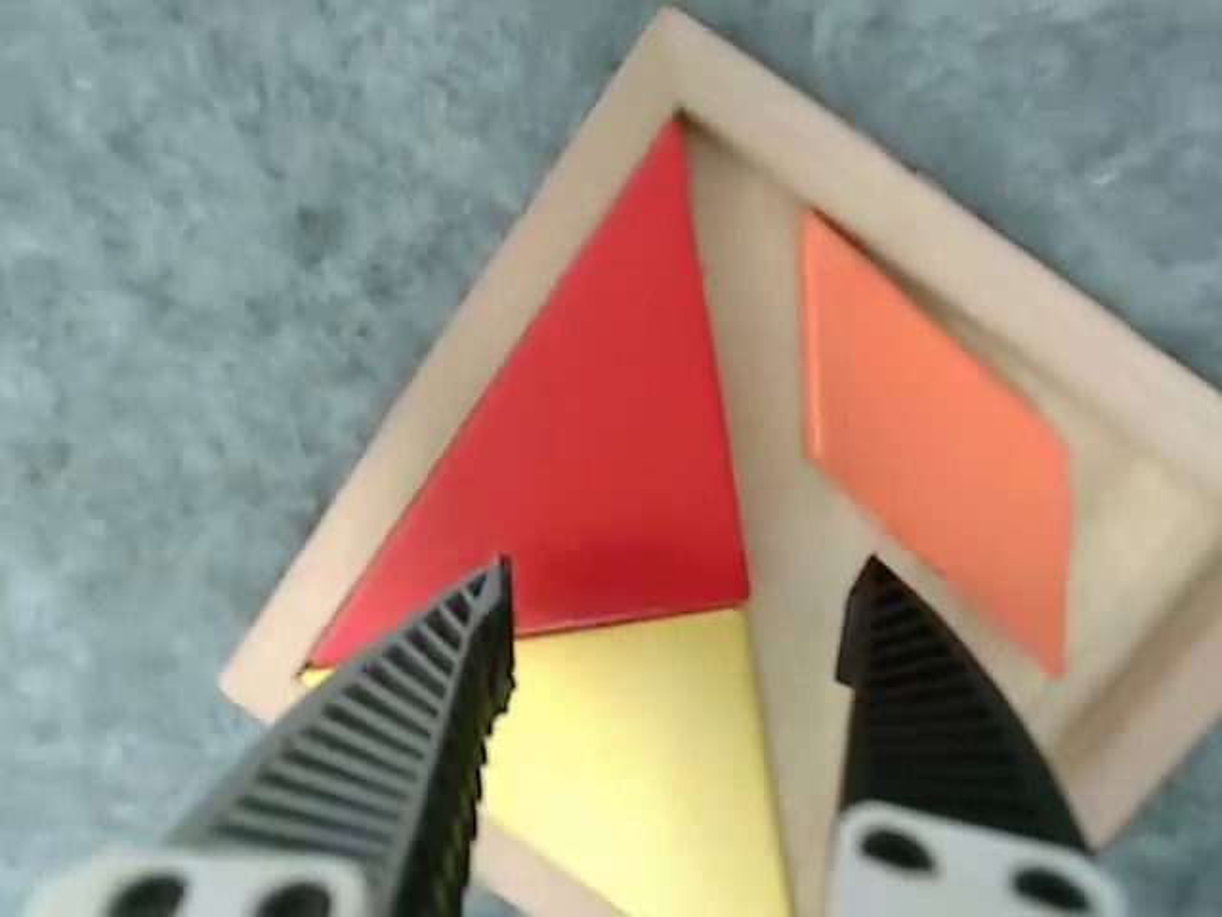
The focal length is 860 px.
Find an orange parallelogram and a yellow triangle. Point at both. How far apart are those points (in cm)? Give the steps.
Orange parallelogram: at (936, 449), depth ≈ 11.9 cm
Yellow triangle: at (640, 747), depth ≈ 12.9 cm
Offset across the image ≈ 6.0 cm
Depth offset = 12.9 − 11.9 = 1.0 cm
Total distance = √(offset across the image² + depth offset²) = √(6.0² + 1.0²) = 6.1 cm
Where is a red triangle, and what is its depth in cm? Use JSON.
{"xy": [575, 440], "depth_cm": 12.3}
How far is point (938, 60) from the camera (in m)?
0.12
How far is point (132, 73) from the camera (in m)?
0.13
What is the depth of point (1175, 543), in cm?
12.5
